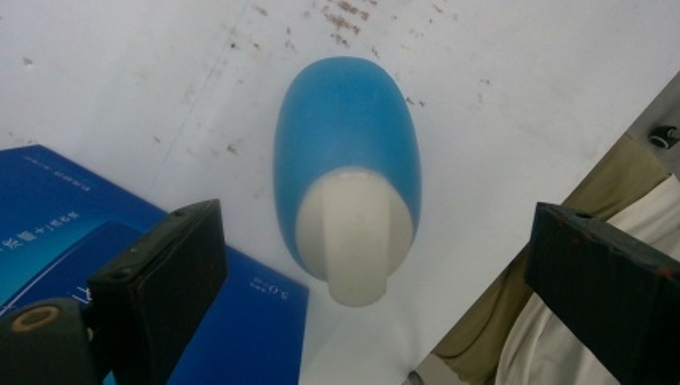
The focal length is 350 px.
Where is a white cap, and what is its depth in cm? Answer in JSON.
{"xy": [353, 233], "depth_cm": 8.8}
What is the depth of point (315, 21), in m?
0.253
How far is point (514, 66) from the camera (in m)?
0.268
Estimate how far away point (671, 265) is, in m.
0.063
